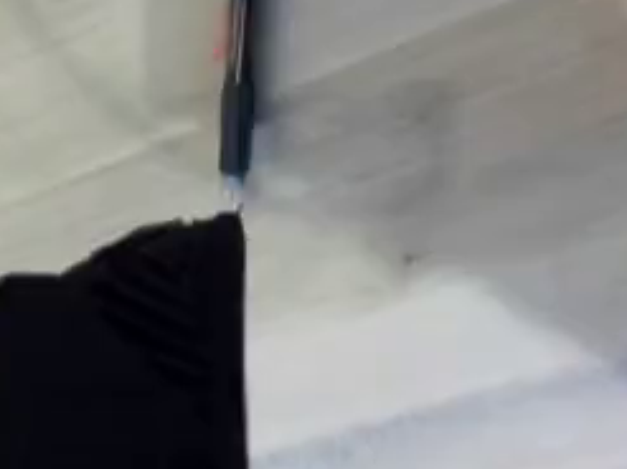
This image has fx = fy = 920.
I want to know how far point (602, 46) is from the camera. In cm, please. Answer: From the viewpoint of this photo, point (602, 46) is 29.6 centimeters away.
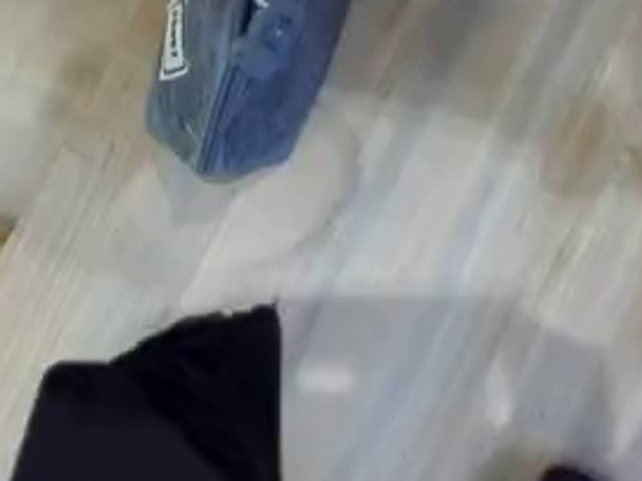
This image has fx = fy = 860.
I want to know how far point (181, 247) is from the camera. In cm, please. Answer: From the viewpoint of this photo, point (181, 247) is 42.8 centimeters away.
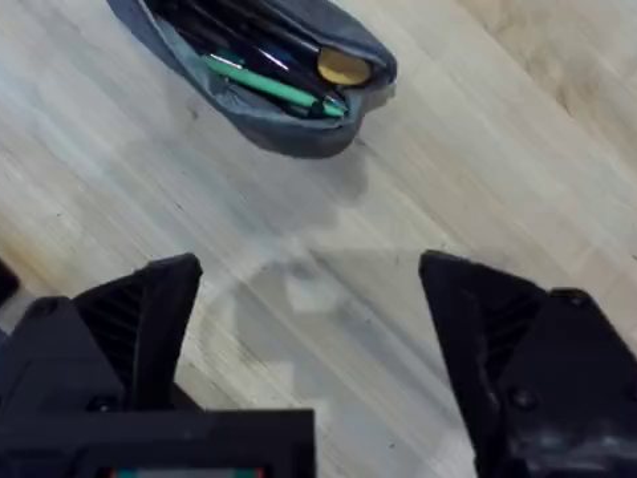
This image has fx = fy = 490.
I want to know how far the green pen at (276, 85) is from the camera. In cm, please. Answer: From the viewpoint of this photo, the green pen at (276, 85) is 35.7 centimeters away.
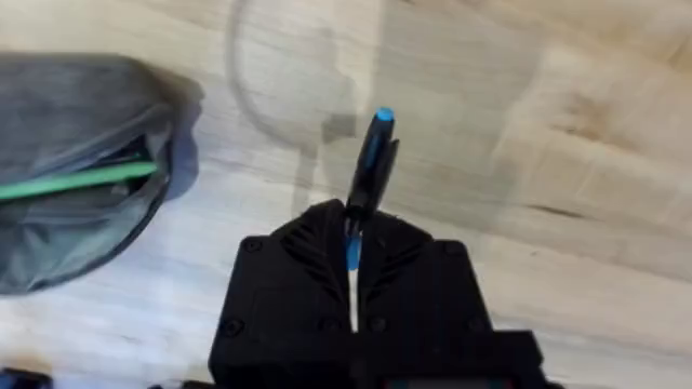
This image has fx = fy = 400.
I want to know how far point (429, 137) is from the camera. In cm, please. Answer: From the viewpoint of this photo, point (429, 137) is 27.1 centimeters away.
